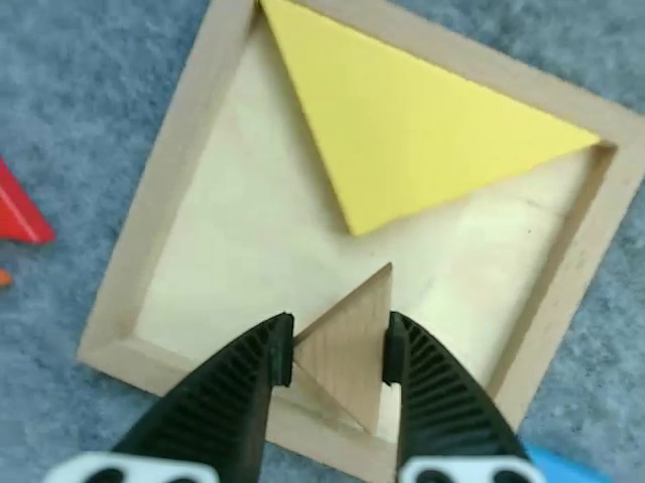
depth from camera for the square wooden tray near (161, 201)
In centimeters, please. 12.3cm.
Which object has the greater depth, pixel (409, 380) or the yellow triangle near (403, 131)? The yellow triangle near (403, 131).
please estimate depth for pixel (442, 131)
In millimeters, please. 117mm.
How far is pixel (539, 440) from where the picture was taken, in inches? 5.3in.
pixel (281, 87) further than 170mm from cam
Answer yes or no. No.
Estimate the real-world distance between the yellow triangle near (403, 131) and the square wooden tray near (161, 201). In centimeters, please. 6.7cm.
